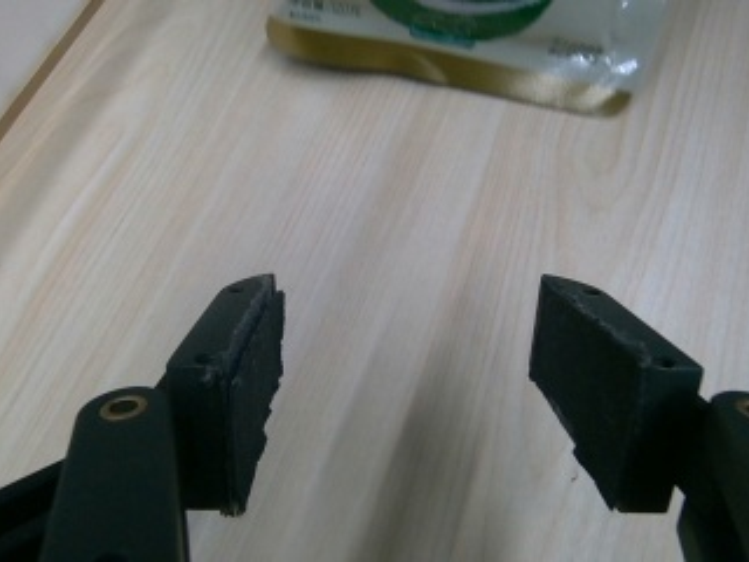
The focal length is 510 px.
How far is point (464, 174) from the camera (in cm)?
16.4
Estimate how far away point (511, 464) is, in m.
0.129
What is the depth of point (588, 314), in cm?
8.2
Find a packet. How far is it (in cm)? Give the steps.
Location: (558, 52)
Endpoints: (296, 57), (649, 57)
Size in pixels = 649 - 296 = 353 px
Real size ≈ 12.1 cm
Distance from the camera = focal length * real size / size in pixels = 510 * 12.1 / 353 = 17.5 cm
